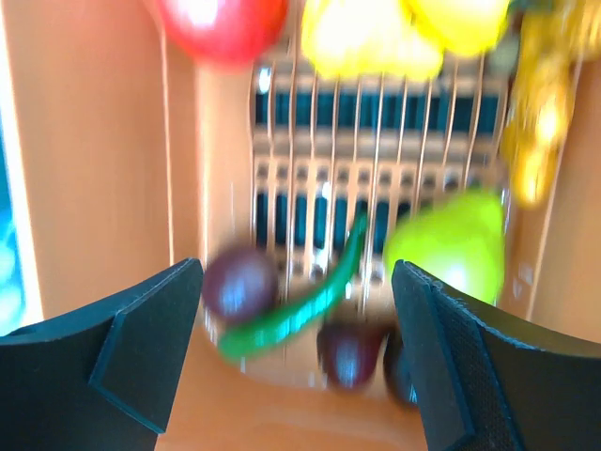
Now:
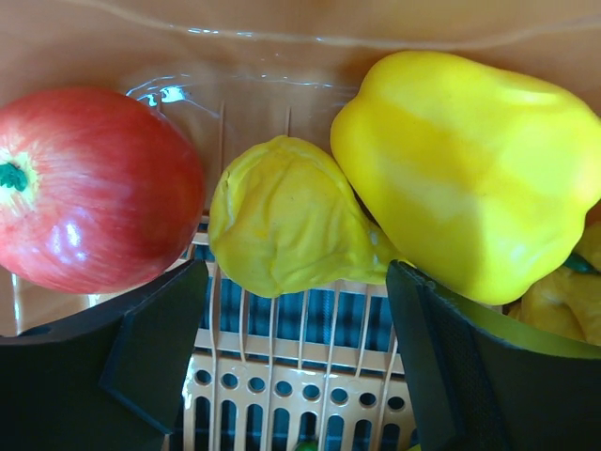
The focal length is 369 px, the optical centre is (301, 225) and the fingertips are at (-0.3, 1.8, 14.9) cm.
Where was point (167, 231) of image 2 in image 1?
[277, 14]
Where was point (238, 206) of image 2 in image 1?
out of view
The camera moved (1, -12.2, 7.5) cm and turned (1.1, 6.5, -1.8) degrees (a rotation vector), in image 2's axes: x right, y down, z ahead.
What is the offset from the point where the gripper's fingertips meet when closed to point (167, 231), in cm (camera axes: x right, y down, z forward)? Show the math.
Same point in image 1: (277, 14)
Lens distortion: small
Without the rotation = (277, 14) rotated by (-1.1, -6.5, 1.8) degrees = (242, 19)
Disparity in y = 19 - 231 = -212 px
Pixels from centre = 19 - 225 = -206 px
Depth = (focal length * move down - pixels from centre * move ahead) / disparity = (369 * (-12.2) - (-206) * 7.5) / (-212) = (-4501.8 - (-1545)) / (-212) = -2956.8 / (-212) = 13.9 cm
Right of the camera = (x - centre x) * depth / focal length = (167 - 301) * 13.9 / 369 = -5.0 cm
Down from the camera = (y - centre y) * depth / focal length = (231 - 225) * 13.9 / 369 = 0.2 cm
Offset = (right, down, depth) - fingertips = (-5.0, 0.2, 13.9) - (-0.3, 1.8, 14.9) = (-4.7, -1.6, -1.0) cm
Is that point where the fingertips would close? maybe
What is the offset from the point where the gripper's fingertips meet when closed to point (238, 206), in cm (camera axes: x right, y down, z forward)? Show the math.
Same point in image 1: out of view, so can't triangulate
Estimated depth ≈ 13.8 cm
Right of the camera = (x - centre x) * depth / focal length = (238 - 301) * 13.8 / 369 = -2.4 cm
Down from the camera = (y - centre y) * depth / focal length = (206 - 225) * 13.8 / 369 = -0.7 cm
Offset = (right, down, depth) - fingertips = (-2.4, -0.7, 13.8) - (-0.3, 1.8, 14.9) = (-2.1, -2.5, -1.1) cm
Is that point where the fingertips would close? no
